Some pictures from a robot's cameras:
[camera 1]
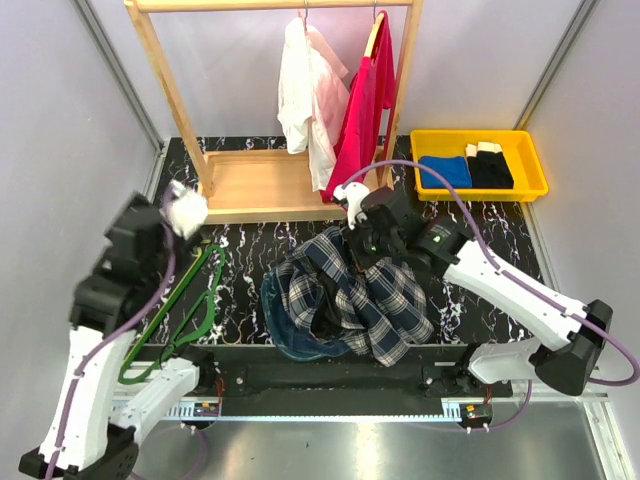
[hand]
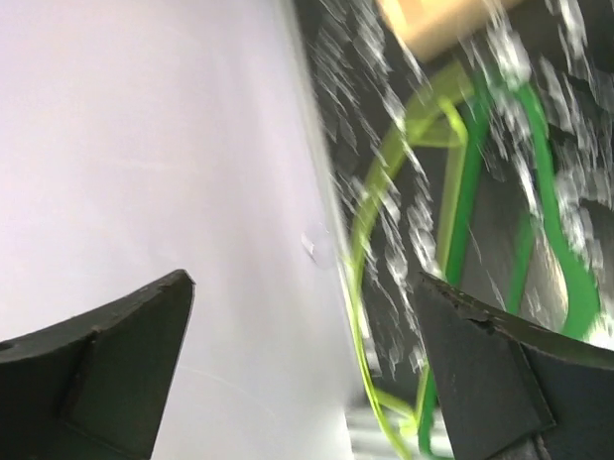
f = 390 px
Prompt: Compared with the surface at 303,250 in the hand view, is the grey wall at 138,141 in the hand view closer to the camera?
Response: yes

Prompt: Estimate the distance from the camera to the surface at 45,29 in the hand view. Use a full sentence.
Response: The z-distance from the camera to the surface at 45,29 in the hand view is 36.9 cm.

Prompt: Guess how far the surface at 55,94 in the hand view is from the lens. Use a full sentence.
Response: The camera is separated from the surface at 55,94 in the hand view by 35.9 cm.

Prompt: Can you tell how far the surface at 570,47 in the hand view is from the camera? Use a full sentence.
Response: The range from the camera to the surface at 570,47 in the hand view is 33.5 cm.

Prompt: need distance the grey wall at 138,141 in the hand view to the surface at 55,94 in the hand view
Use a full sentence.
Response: The distance of the grey wall at 138,141 in the hand view from the surface at 55,94 in the hand view is about 8.2 cm.

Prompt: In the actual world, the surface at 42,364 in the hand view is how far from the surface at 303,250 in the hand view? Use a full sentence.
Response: The surface at 42,364 in the hand view and the surface at 303,250 in the hand view sit about 47.2 cm from each other.

